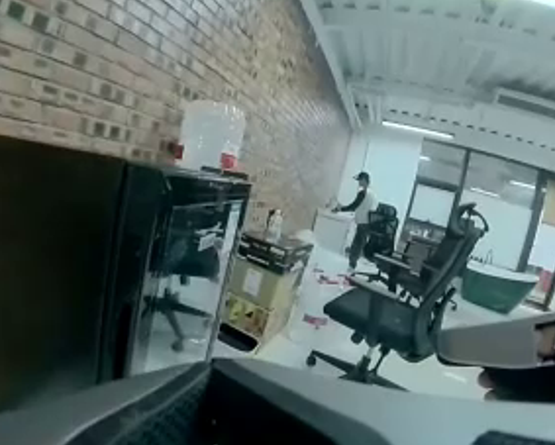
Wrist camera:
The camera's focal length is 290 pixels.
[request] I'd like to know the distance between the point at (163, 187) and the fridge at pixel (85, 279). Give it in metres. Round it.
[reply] Around 0.16 m, point to point.
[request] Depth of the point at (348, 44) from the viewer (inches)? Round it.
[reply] It's roughly 134 in from the lens.
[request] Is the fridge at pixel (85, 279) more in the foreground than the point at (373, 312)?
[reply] Yep.
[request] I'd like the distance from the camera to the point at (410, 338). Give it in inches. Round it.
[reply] I'd estimate 54 in.
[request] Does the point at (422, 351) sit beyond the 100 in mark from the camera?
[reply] Nope.
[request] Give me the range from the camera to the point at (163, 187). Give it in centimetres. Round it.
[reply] 30 cm from the camera.
